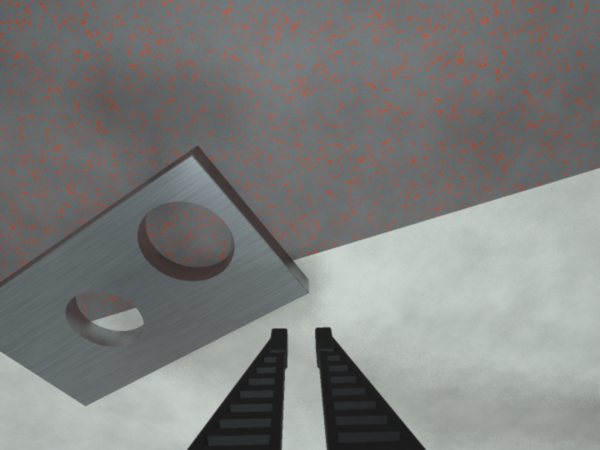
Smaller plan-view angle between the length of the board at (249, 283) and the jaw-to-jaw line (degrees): 32
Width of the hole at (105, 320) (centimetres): 4.7
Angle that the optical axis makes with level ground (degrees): 59
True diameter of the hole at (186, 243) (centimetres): 5.3
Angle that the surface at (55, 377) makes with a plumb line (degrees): 90
